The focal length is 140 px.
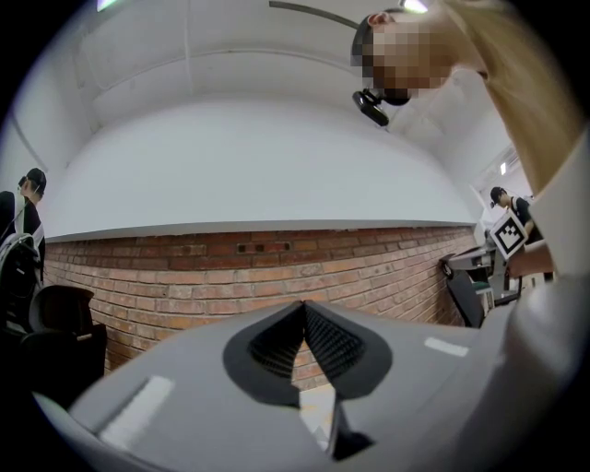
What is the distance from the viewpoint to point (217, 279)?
485mm

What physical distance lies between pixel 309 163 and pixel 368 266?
1.993ft

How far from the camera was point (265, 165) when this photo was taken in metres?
0.59

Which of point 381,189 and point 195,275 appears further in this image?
point 381,189

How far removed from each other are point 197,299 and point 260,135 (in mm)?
879

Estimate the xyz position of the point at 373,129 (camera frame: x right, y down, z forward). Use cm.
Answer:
(85.8, -118.7, 121.4)

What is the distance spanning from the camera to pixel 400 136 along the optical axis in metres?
1.46

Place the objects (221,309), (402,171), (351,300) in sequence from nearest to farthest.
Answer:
(221,309) < (351,300) < (402,171)

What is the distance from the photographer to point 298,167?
2.072 feet

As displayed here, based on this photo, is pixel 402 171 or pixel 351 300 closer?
pixel 351 300

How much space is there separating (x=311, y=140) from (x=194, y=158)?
0.67 meters

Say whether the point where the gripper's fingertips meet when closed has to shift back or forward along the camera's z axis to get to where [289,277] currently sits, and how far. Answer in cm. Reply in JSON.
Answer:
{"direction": "forward", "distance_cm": 44.2}

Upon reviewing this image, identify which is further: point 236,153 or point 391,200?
point 391,200

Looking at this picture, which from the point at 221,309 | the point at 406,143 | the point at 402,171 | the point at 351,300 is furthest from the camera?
the point at 406,143

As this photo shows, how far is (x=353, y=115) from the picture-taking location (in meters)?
1.27

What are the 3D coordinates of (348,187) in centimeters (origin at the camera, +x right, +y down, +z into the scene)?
(25.8, -23.8, 65.1)

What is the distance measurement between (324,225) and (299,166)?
1.045ft

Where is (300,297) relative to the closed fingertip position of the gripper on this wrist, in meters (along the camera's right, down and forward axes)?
(0.007, 0.197, 0.417)

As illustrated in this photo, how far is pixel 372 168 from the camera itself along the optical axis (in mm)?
799

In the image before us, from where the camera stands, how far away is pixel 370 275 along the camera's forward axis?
0.63m

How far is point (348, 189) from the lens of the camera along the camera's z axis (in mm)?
642

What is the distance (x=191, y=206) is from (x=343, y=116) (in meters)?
1.62

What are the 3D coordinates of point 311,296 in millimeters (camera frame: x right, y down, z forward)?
(56, 251, 537)

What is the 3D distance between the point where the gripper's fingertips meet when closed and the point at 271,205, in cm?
44.7

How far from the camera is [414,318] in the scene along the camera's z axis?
1.871ft

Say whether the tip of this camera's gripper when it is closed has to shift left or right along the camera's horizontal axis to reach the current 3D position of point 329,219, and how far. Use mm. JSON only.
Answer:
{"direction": "right", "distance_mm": 121}

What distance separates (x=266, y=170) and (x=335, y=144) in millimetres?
554
